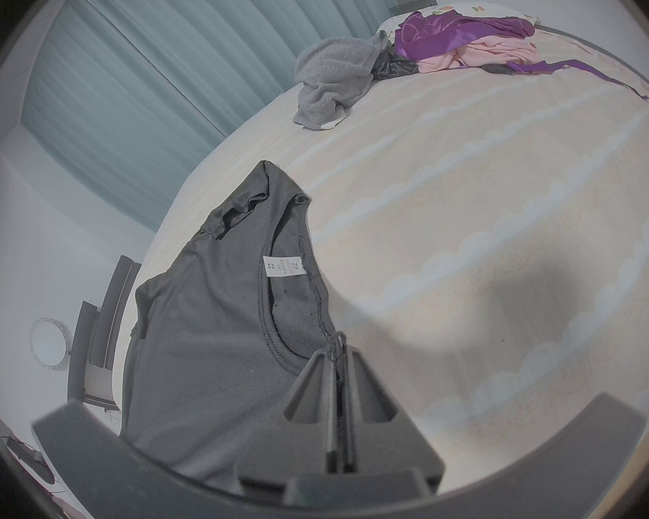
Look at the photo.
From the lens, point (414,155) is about 0.153 m away.
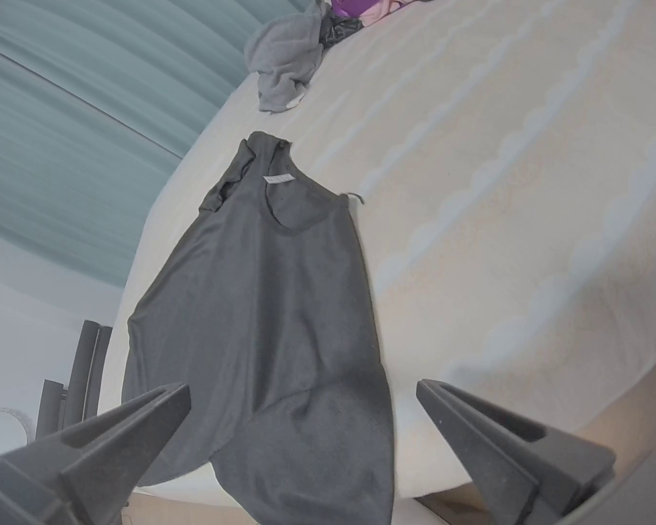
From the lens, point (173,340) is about 0.321 m away.
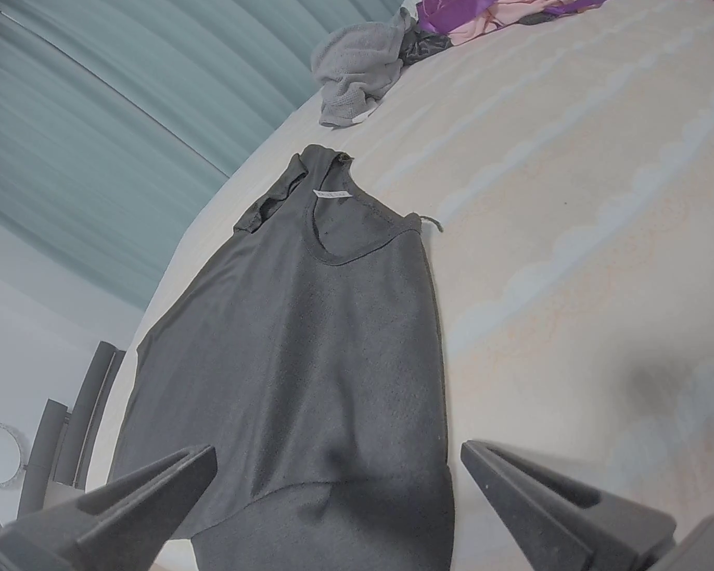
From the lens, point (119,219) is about 1.498 m away.
